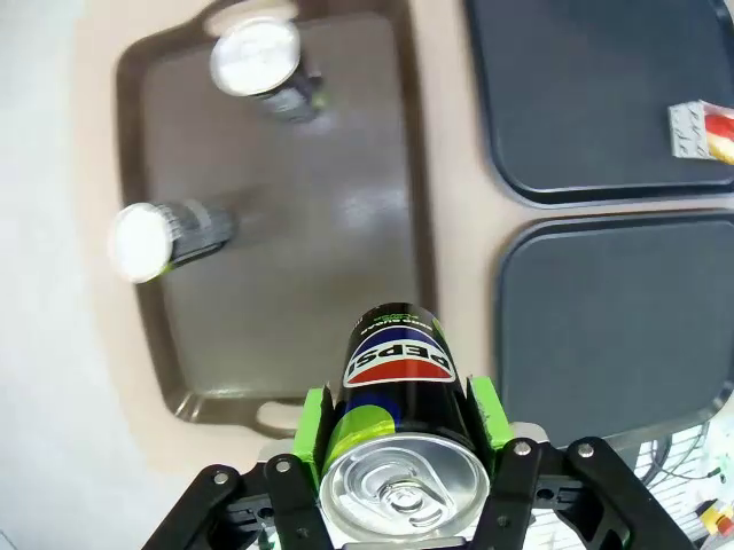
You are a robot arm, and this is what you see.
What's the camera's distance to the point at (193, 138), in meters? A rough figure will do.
0.32 m.
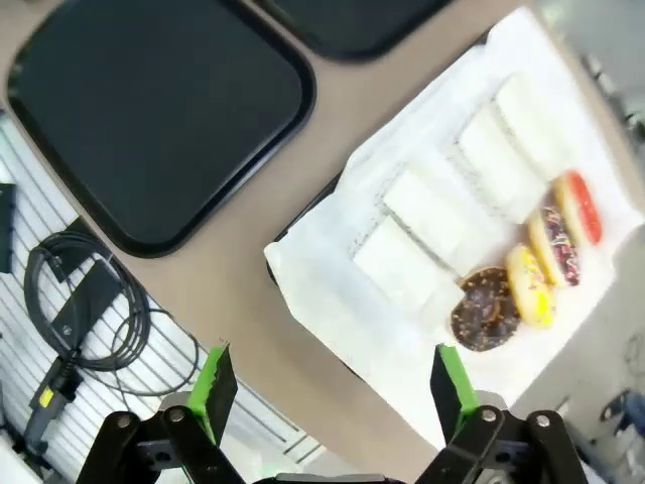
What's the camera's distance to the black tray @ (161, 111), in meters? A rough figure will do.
0.32 m.
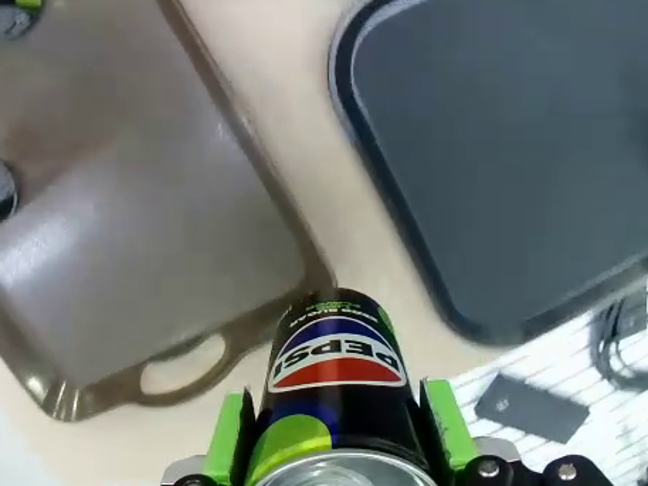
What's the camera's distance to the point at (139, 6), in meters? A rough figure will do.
0.29 m.
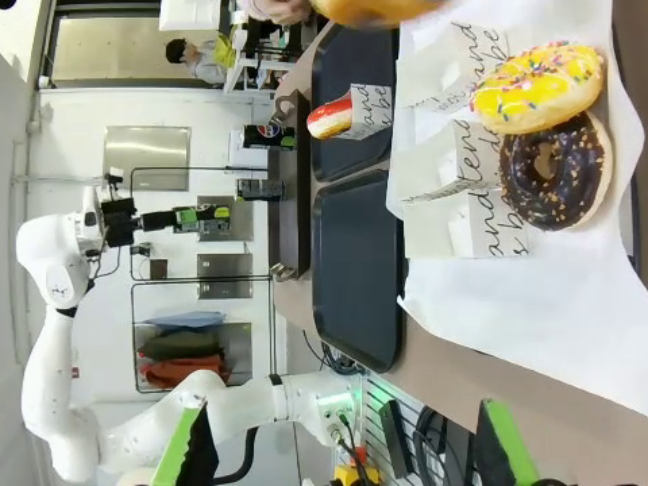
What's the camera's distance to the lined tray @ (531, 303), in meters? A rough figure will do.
0.34 m.
